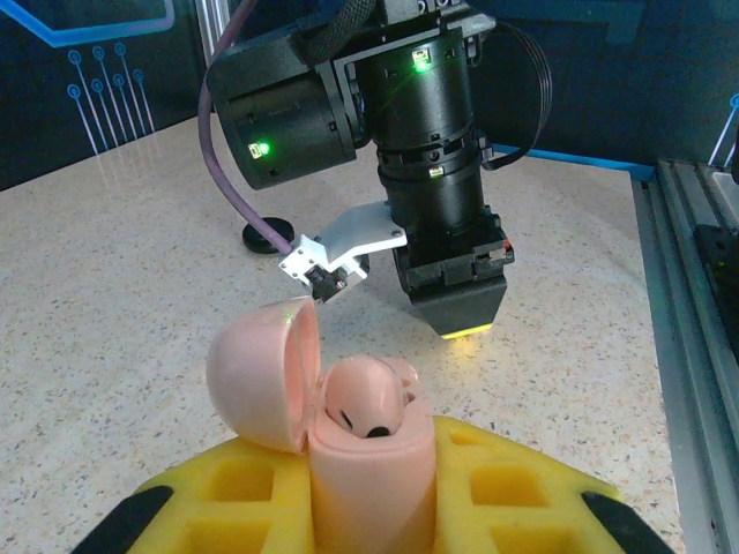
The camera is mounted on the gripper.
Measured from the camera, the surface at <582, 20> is 58 cm away.
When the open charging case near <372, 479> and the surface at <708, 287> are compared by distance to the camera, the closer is the open charging case near <372, 479>.
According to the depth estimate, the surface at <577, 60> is 61 cm from the camera.
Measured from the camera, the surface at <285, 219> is 48 cm away.
